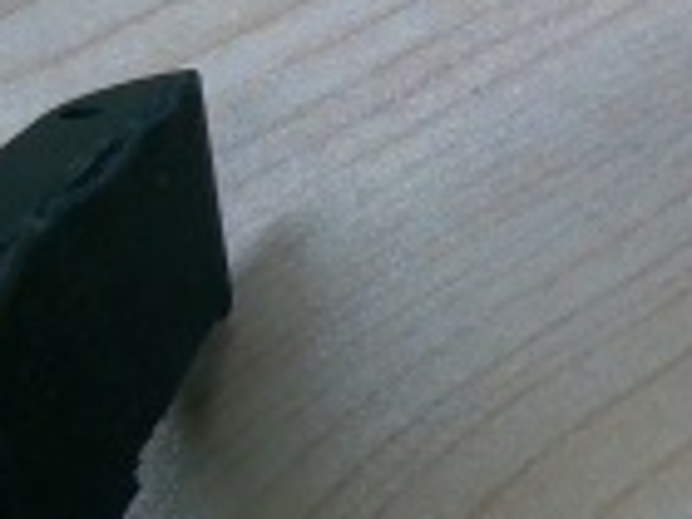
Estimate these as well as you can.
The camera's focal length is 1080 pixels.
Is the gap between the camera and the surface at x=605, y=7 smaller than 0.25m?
yes
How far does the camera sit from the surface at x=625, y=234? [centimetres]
10.5cm, roughly.
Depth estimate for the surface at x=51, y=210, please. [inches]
Depth: 3.0in.
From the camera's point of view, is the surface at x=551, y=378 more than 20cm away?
no
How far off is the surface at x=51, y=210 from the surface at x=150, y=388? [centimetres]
About 1.7cm.
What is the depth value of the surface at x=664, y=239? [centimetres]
Close to 10.4cm.
